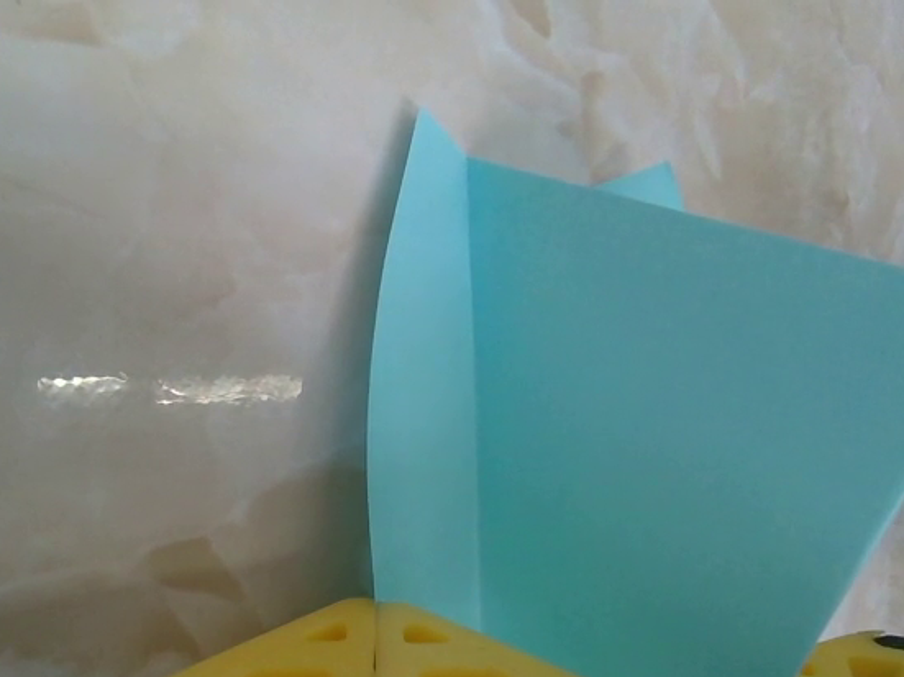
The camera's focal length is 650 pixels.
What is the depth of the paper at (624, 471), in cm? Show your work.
Real size: about 7.2 cm
Edge pixels: (371, 390), (868, 550)
Apparent size = sqrt((868 - 371)^2 + (550 - 390)^2) = 522 px
Depth = focal length * real size / apparent size = 650 * 7.2 / 522 = 9.0 cm
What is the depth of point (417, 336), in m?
0.108
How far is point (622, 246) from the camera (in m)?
0.098
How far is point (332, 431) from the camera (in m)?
0.102
